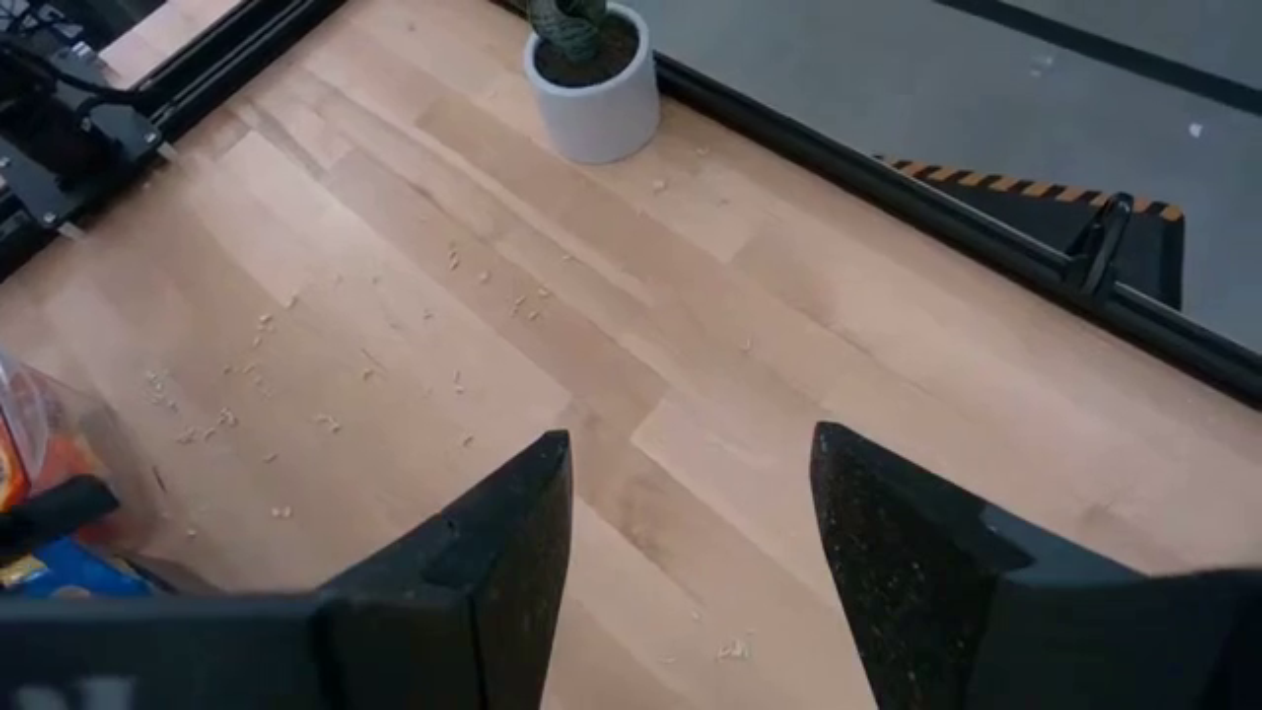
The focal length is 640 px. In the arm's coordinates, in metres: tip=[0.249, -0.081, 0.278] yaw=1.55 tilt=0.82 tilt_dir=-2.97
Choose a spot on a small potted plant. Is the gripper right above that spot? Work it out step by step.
Small potted plant: at (588, 71)
Going straight down, the gripper lands at: (748, 599)
Offset right in the picture ≈ -0.084 m
Offset up in the picture ≈ 0.354 m
Picture right, in the arm's axes = (cos(yaw), sin(yaw)) = (cos(1.55), sin(1.55)) = (0.021, 1.000)
Picture up, in the arm's axes = (-sin(yaw), cos(yaw)) = (-1.000, 0.021)
Move = offset right × picture right + offset up × picture up = -0.084 × (0.021, 1.000) + 0.354 × (-1.000, 0.021) = (-0.356, -0.077) m
Goal = tip + move = (0.249, -0.081) + (-0.356, -0.077) = (-0.107, -0.158) m
Distance to move = √((-0.356)² + (-0.077)²) = 0.364 m
Lined up (within 0.02 m)? 0.364 ≥ 0.02, so no
